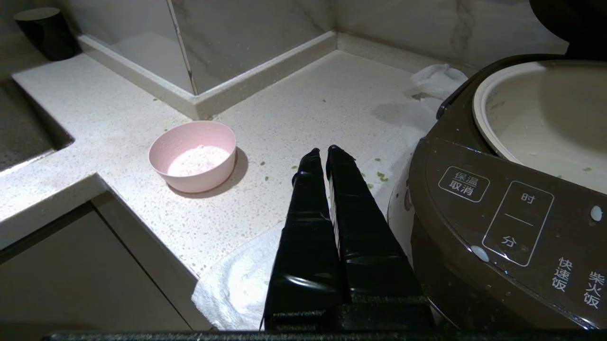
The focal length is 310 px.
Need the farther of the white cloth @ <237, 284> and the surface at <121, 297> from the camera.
surface at <121, 297>

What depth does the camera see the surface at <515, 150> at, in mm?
355

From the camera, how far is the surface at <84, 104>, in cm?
59.3

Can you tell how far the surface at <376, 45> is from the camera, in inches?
27.3

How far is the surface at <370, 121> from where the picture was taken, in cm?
53.5

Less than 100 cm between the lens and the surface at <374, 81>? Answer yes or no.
Yes

